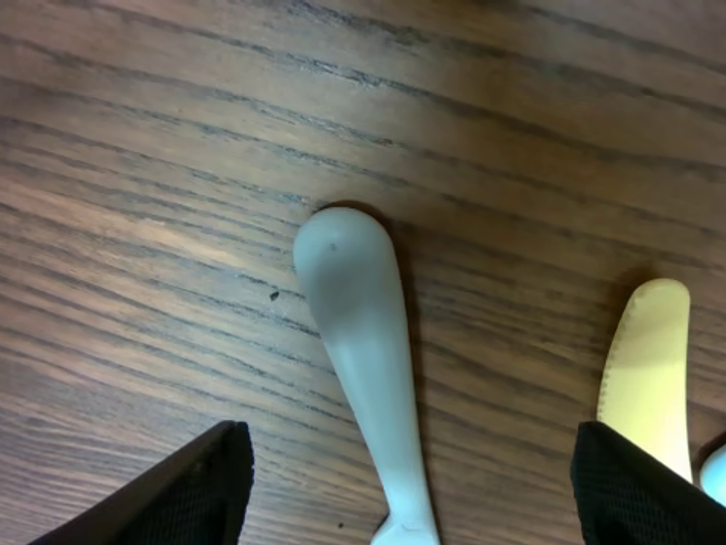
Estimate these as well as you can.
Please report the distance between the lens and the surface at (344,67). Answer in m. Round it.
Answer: 0.09 m
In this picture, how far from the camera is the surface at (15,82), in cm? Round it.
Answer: 11 cm
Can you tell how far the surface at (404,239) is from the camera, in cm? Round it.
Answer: 11 cm
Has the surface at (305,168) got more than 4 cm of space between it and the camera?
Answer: yes
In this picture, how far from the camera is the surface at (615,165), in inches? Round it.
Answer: 4 in
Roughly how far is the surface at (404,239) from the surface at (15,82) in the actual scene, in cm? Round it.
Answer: 9 cm
